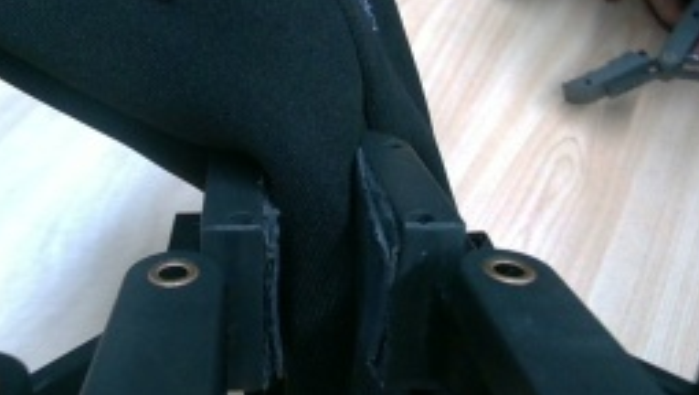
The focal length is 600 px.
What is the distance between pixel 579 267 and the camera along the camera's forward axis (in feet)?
0.983

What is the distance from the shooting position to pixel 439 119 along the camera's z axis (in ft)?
1.032

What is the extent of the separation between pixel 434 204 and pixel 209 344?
1.56 inches

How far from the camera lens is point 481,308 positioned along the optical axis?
72 millimetres

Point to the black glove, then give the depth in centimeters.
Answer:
[231, 12], 9.6 centimeters

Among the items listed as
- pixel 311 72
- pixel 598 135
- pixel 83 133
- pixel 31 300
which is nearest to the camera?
pixel 311 72

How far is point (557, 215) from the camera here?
12.19 inches

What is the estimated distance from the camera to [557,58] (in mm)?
364

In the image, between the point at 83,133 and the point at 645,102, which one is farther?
the point at 645,102

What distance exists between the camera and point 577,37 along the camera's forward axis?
377mm

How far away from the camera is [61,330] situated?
21.2 cm

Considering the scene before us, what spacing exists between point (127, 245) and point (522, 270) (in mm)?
191

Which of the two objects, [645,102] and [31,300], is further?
[645,102]

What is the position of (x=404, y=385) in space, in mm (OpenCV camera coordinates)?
(8, 27, 89)

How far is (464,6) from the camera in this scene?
0.359 meters

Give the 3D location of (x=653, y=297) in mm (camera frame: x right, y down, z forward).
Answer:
(143, 47, 306)

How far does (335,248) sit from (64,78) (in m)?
0.053

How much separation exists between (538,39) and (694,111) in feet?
0.329
